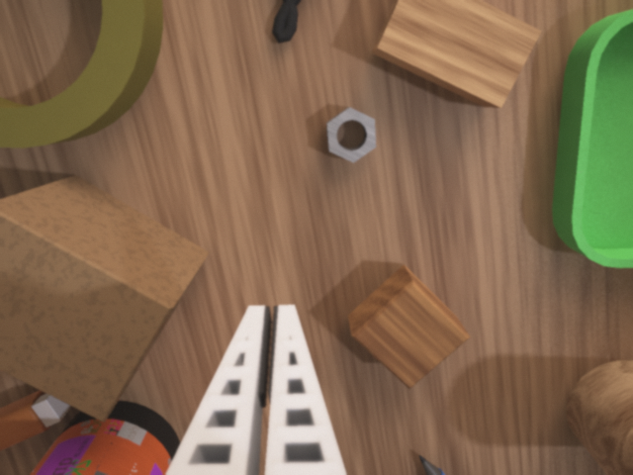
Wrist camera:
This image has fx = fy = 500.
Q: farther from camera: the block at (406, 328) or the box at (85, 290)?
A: The block
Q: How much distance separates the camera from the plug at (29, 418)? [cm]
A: 23.0 cm
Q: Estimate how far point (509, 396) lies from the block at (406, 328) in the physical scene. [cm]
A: 7.9 cm
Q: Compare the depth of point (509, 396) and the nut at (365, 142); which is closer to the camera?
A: The nut at (365, 142)
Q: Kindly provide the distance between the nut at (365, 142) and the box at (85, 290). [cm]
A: 11.8 cm
